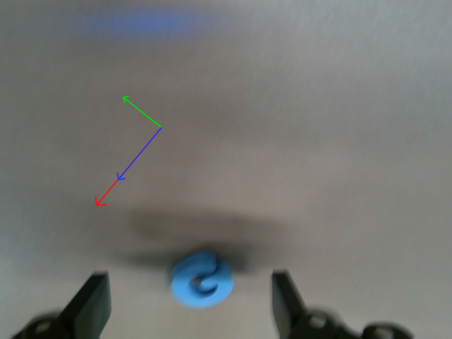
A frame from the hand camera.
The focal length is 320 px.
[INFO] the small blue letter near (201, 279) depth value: 167 mm
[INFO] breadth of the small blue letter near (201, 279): 32 mm
